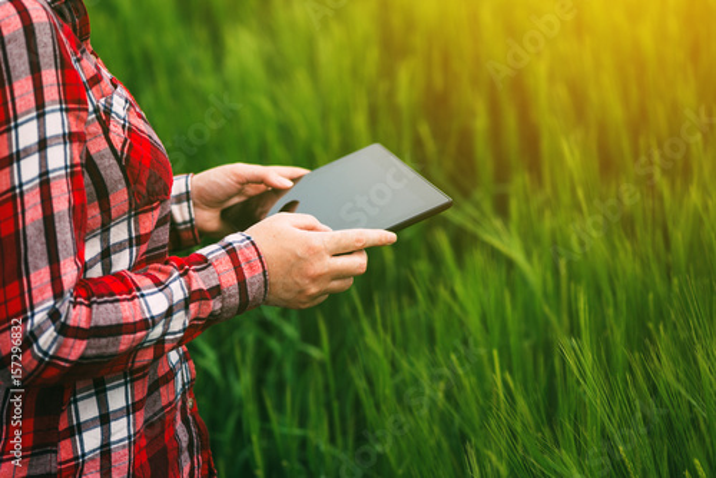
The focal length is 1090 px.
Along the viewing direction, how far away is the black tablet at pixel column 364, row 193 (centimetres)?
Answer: From the viewpoint of this photo, the black tablet at pixel column 364, row 193 is 119.5 centimeters away.
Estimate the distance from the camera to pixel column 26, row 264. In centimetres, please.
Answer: The distance from the camera to pixel column 26, row 264 comes out to 85.3 centimeters.
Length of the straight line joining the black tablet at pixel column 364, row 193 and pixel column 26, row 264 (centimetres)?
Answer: The vector from the black tablet at pixel column 364, row 193 to pixel column 26, row 264 has a length of 43.9 centimeters.
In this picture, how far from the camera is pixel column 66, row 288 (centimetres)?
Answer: Pixel column 66, row 288 sits 86.7 centimeters from the camera.
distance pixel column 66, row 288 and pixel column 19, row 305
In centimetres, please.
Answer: The estimated distance from pixel column 19, row 305 to pixel column 66, row 288 is 3.8 centimeters.
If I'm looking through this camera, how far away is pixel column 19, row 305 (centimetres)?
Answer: Looking through the camera, pixel column 19, row 305 is about 86.0 centimeters away.
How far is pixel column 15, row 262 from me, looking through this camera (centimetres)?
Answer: The z-distance from the camera to pixel column 15, row 262 is 85.2 centimeters.
